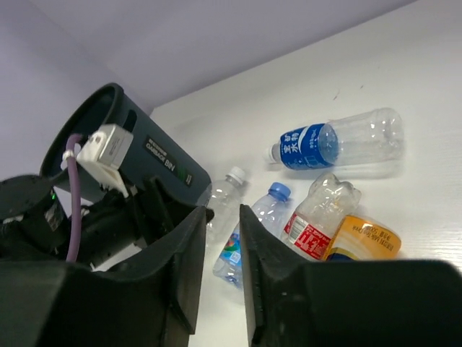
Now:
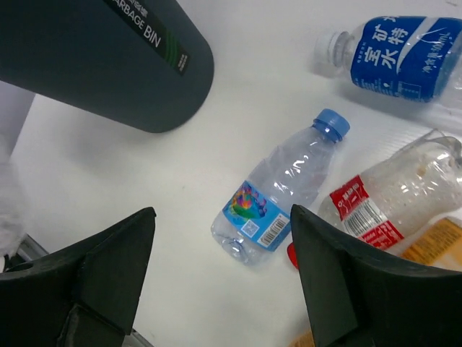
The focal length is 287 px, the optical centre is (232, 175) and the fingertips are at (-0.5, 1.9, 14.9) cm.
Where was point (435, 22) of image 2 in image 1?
[309, 126]
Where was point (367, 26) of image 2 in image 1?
[281, 137]
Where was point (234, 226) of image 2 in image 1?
[225, 260]
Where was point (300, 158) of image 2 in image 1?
[262, 211]
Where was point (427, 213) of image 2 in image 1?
[334, 215]
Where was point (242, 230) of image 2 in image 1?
[230, 259]
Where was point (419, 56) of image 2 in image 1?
[306, 141]
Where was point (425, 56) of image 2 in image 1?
[308, 141]
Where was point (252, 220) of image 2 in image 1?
[236, 251]
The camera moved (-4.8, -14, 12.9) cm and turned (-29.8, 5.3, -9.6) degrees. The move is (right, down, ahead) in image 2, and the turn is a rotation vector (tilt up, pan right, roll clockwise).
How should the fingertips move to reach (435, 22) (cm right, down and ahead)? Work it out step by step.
Same point in image 1: (309, 126)
Lens distortion: small
With the camera's turn undone = (309, 126) rotated by (29.8, -5.3, 9.6) degrees = (320, -40)
Parallax in x = 320 - 435 = -115 px
Pixels from centre = 320 - 232 = 88 px
Depth = (focal length · move right - pixels from centre · move ahead) / parallax = (287 · (-4.8) - 88 · 12.9) / (-115) = (-1377.6 - 1135.2) / (-115) = -2512.8 / (-115) = 21.9 cm
Right of the camera ≈ 15.8 cm
Down from the camera ≈ -11.9 cm
Offset = (right, down, depth) - fingertips = (15.8, -11.9, 21.9) - (-0.5, 1.9, 14.9) = (16.3, -13.8, 7.0) cm
Between the fingers? no
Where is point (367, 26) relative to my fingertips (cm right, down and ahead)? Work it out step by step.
Same point in image 1: (281, 137)
Lens distortion: small
With the camera's turn undone = (281, 137) rotated by (29.8, -5.3, 9.6) degrees = (283, -32)
Parallax in x = 283 - 367 = -84 px
Pixels from centre = 283 - 232 = 51 px
Depth = (focal length · move right - pixels from centre · move ahead) / parallax = (287 · (-4.8) - 51 · 12.9) / (-84) = (-1377.6 - 657.9) / (-84) = -2035.5 / (-84) = 24.2 cm
Right of the camera ≈ 11.6 cm
Down from the camera ≈ -12.7 cm
Offset = (right, down, depth) - fingertips = (11.6, -12.7, 24.2) - (-0.5, 1.9, 14.9) = (12.1, -14.6, 9.3) cm
Between the fingers? no
